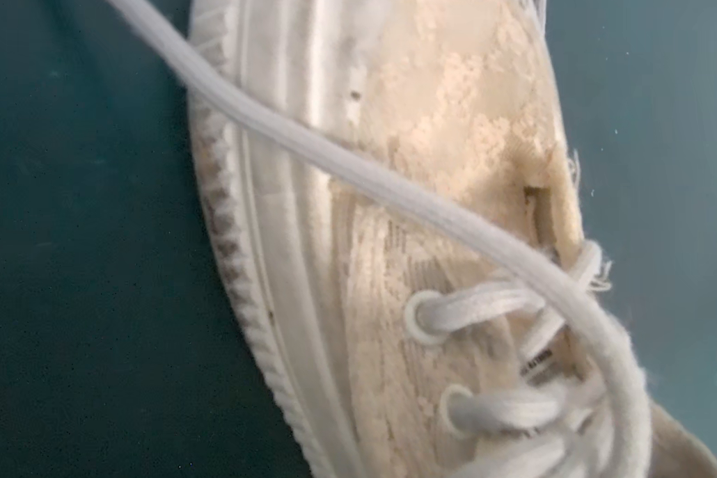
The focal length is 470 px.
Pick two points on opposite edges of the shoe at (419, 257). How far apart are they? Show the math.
Physical size ≈ 9.3 cm
Opposite edges: (245, 334), (576, 188)
Apparent size = √((576 - 245)² + (334 - 188)²) = 362 px
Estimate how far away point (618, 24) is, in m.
0.23
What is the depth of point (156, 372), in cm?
9.9
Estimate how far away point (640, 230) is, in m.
0.24
